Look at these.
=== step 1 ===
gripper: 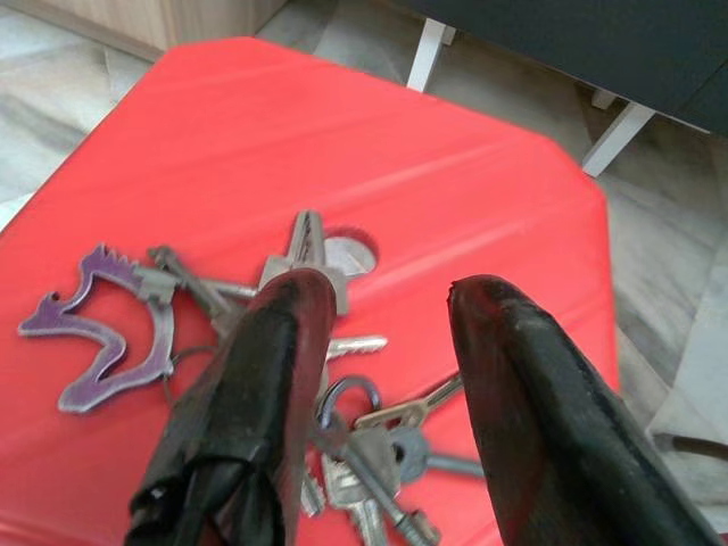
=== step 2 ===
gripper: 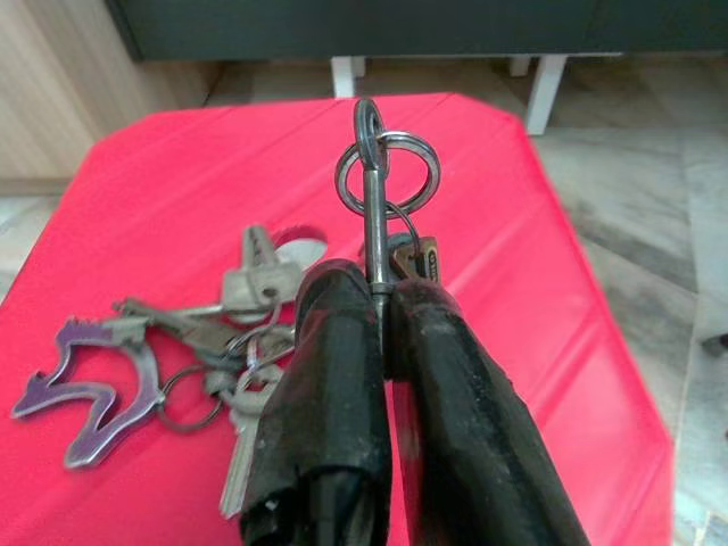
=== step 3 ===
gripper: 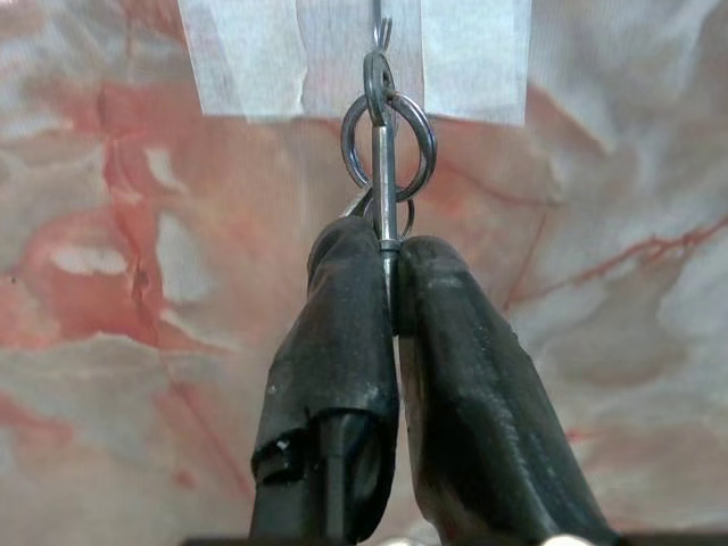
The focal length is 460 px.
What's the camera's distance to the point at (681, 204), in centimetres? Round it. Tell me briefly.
Around 16 cm.
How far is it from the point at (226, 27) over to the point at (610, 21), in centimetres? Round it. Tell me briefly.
About 11 cm.
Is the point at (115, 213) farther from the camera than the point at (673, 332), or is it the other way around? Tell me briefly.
The farther one is the point at (673, 332).
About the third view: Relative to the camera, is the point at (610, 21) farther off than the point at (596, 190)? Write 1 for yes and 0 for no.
0
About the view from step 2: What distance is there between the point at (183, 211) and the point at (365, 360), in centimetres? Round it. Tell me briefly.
Straight line: 19 cm.
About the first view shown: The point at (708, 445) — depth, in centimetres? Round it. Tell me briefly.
The point at (708, 445) sits about 64 cm away.
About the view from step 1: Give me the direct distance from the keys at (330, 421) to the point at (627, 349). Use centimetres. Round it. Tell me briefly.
About 74 cm apart.
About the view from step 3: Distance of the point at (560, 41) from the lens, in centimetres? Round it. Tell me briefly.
14 cm.
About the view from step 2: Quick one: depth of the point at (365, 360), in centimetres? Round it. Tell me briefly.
Maybe 6 cm.
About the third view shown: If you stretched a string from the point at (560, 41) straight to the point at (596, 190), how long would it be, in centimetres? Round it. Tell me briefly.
Somewhere around 5 cm.
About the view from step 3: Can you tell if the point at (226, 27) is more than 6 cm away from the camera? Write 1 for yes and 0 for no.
1
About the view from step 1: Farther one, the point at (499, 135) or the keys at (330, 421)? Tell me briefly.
The point at (499, 135) lies farther out.
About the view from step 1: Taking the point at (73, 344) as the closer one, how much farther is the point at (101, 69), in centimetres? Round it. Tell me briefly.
The point at (101, 69) sits 68 cm further back.
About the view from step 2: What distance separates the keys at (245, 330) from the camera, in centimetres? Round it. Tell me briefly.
Somewhere near 18 cm.
